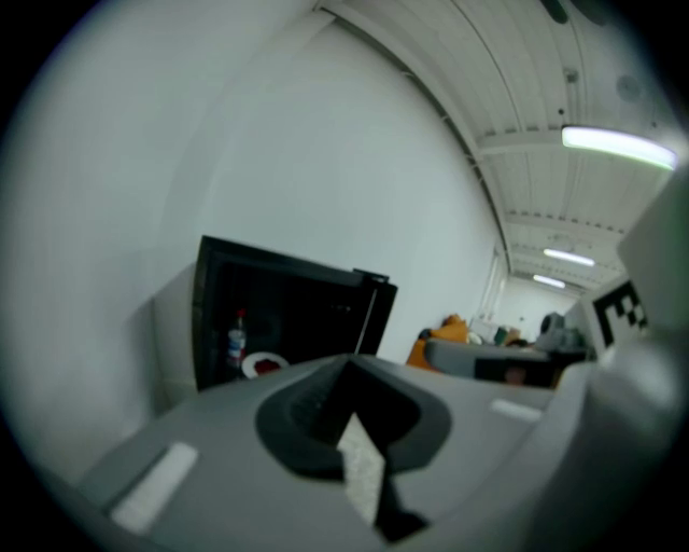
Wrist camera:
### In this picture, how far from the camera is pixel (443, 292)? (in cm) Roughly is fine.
around 155 centimeters

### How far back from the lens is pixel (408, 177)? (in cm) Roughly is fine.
around 95 centimeters

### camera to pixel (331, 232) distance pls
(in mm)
around 742 millimeters

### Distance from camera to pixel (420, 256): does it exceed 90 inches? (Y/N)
N

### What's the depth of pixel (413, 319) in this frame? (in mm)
around 1326 millimeters

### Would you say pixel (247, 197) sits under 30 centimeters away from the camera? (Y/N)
N

